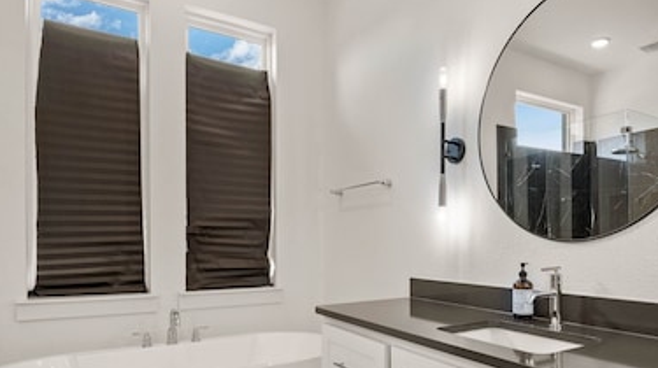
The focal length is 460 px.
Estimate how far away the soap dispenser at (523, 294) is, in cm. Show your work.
Opposite edges: (523, 262), (523, 318)
Real size: about 20.2 cm
Size in pixels = 318 - 262 = 56 px
Depth = focal length * real size / size in pixels = 460 * 20.2 / 56 = 165.9 cm
